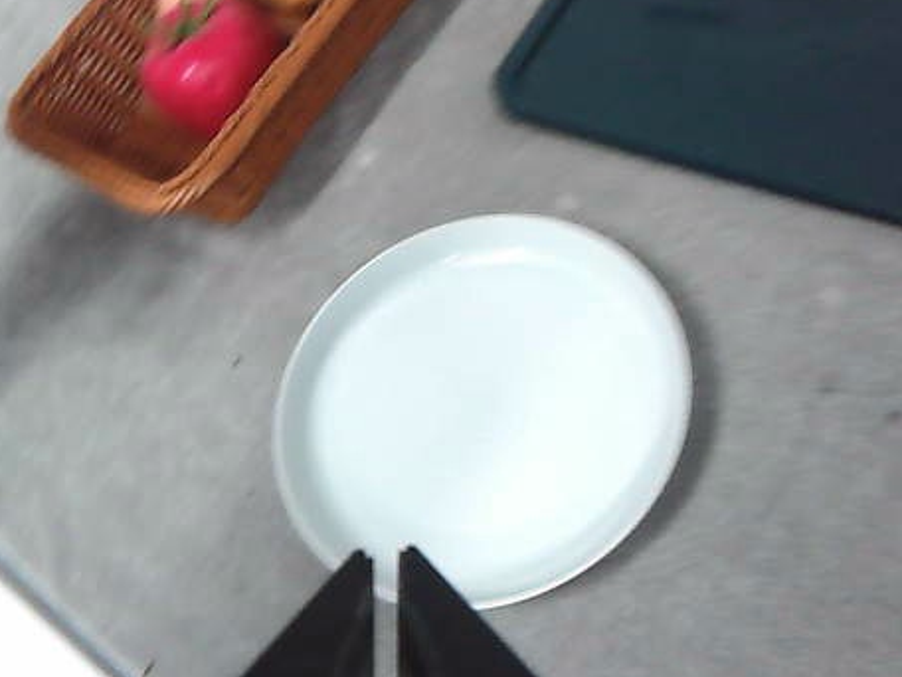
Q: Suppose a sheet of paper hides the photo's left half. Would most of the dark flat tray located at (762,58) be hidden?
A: no
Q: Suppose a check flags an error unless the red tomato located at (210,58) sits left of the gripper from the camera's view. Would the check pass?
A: yes
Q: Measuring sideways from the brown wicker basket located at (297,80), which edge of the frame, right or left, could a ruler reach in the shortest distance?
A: left
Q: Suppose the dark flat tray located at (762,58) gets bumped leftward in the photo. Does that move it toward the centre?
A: yes
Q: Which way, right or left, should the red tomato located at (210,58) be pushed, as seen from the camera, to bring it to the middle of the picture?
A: right
